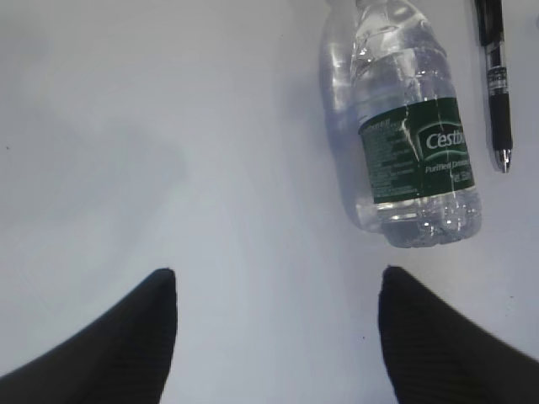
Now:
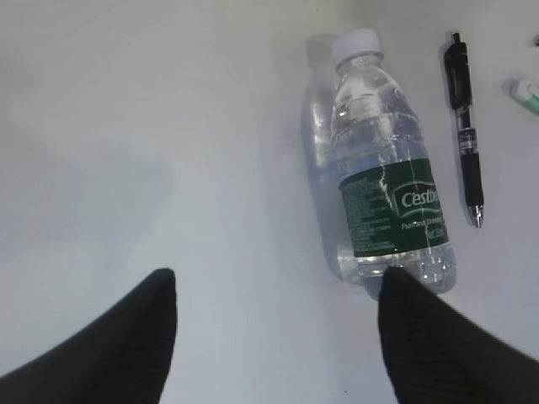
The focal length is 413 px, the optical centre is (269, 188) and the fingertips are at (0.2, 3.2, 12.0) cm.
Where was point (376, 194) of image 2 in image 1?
[398, 136]
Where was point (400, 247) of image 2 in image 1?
[422, 192]
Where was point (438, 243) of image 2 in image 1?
[463, 187]
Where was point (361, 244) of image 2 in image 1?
[382, 189]
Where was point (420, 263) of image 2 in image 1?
[443, 207]
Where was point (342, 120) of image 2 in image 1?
[362, 59]
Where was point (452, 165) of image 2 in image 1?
[480, 107]
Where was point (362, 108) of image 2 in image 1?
[385, 43]
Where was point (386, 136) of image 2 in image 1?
[411, 73]
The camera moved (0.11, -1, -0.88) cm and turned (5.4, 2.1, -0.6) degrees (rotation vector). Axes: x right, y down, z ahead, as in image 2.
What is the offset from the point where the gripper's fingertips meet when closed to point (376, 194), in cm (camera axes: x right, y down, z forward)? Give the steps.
Same point in image 1: (398, 136)
Lens distortion: small
Corrected for the turn = (398, 136) rotated by (-5.4, -2.1, 0.6) degrees = (381, 177)
Shift in y = 177 − 194 = -17 px
Pixels from centre = 177 − 188 = -11 px
Depth = (focal length × move down − pixels from centre × move ahead) / shift = (413 × (-1) − (-11) × (-0.88)) / (-17) = (-413 − 9.68) / (-17) = -422.68 / (-17) = 24.9 cm
Right of the camera = (x − centre x) × depth / focal length = (376 − 269) × 24.9 / 413 = 6.5 cm
Down from the camera = (y − centre y) × depth / focal length = (194 − 188) × 24.9 / 413 = 0.4 cm
From the fingertips = (right, down, depth) − fingertips = (6.5, 0.4, 24.9) − (0.2, 3.2, 12.0) = (6.3, -2.8, 12.9) cm
Between the fingers? no
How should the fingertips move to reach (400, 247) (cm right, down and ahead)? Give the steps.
Same point in image 1: (422, 192)
Lens distortion: small
Corrected for the turn = (422, 192) rotated by (-5.4, -2.1, 0.6) degrees = (406, 232)
Shift in y = 232 − 247 = -15 px
Pixels from centre = 232 − 188 = 44 px
Depth = (focal length × move down − pixels from centre × move ahead) / shift = (413 × (-1) − 44 × (-0.88)) / (-15) = (-413 − (-38.72)) / (-15) = -374.28 / (-15) = 25.0 cm
Right of the camera = (x − centre x) × depth / focal length = (400 − 269) × 25.0 / 413 = 7.9 cm
Down from the camera = (y − centre y) × depth / focal length = (247 − 188) × 25.0 / 413 = 3.6 cm
From the fingertips = (right, down, depth) − fingertips = (7.9, 3.6, 25.0) − (0.2, 3.2, 12.0) = (7.7, 0.4, 13.0) cm
Between the fingers? no
